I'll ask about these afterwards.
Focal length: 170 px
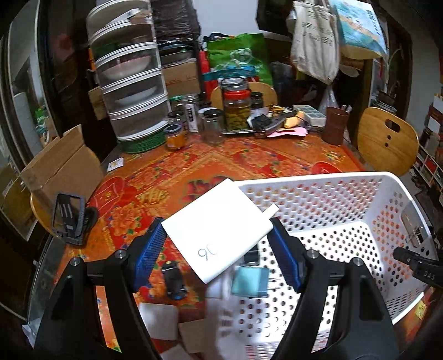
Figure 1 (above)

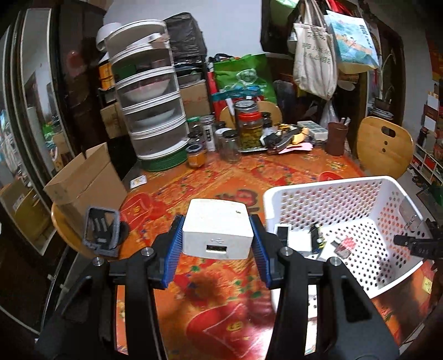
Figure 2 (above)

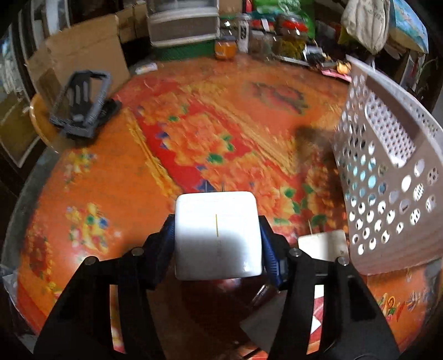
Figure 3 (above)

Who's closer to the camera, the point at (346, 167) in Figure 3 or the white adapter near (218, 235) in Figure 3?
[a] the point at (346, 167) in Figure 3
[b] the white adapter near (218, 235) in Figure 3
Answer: b
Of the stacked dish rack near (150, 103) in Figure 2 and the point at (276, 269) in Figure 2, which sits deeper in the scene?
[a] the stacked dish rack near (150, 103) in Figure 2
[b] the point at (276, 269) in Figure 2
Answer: a
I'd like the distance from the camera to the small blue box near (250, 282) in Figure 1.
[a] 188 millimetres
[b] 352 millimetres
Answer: a
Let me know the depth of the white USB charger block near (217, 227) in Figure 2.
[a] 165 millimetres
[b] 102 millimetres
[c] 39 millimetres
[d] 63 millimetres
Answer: b
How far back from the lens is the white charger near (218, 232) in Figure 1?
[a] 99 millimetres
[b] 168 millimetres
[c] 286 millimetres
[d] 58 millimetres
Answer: a
